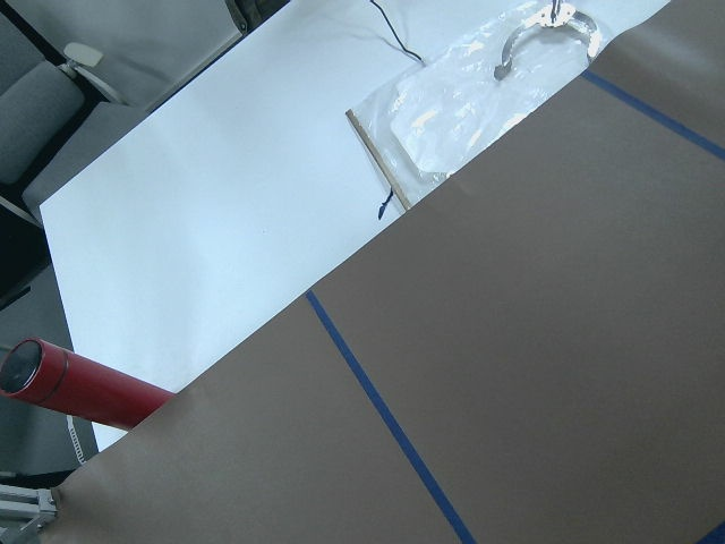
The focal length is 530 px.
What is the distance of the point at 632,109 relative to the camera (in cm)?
55.6

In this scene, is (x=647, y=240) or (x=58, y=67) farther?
(x=58, y=67)

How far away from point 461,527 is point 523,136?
40.9 centimetres

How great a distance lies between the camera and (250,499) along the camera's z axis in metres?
0.523

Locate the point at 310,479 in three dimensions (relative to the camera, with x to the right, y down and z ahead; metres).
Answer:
(-0.050, 0.198, 0.508)

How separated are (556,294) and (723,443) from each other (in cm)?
17.5

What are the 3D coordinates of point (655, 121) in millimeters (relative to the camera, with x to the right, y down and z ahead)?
(300, -158, 540)

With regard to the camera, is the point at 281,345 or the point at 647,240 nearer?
the point at 647,240

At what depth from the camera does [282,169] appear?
87.0 centimetres

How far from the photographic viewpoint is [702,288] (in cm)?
45.3

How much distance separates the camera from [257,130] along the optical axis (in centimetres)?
93.9

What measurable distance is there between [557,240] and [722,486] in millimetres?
245

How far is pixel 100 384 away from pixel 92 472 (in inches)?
4.10

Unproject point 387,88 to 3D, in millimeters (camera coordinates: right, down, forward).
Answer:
(41, -303, 858)

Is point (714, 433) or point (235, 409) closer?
point (714, 433)

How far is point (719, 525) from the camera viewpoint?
37.7cm

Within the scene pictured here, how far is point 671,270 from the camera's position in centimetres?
46.9

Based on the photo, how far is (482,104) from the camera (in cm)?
76.9

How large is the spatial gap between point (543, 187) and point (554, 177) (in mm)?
16

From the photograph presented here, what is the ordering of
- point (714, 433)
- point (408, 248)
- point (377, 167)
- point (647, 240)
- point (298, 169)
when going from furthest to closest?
point (298, 169) → point (377, 167) → point (408, 248) → point (647, 240) → point (714, 433)

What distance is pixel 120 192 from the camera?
39.67 inches

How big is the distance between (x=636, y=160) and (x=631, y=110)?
66 millimetres

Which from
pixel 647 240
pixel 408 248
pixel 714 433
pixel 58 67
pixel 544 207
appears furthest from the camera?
pixel 58 67
